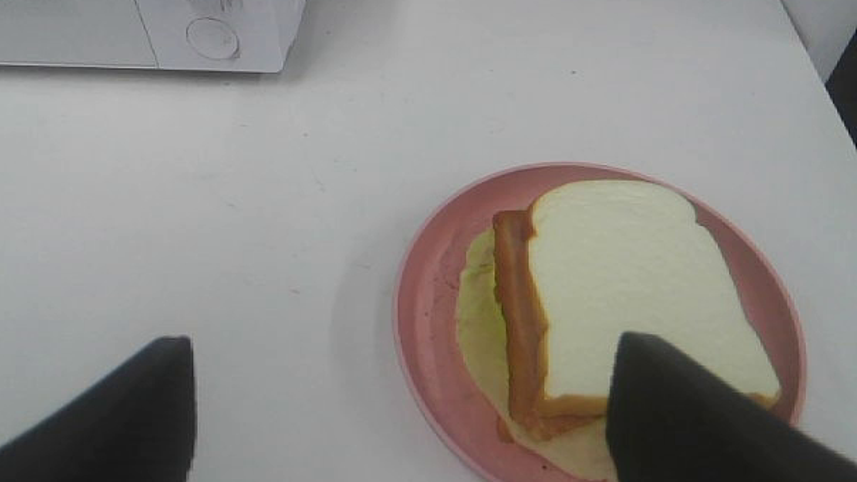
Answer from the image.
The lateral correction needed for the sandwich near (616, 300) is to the right.
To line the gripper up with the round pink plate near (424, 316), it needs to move 0.7 inches right.
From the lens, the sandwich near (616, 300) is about 13.9 inches away.
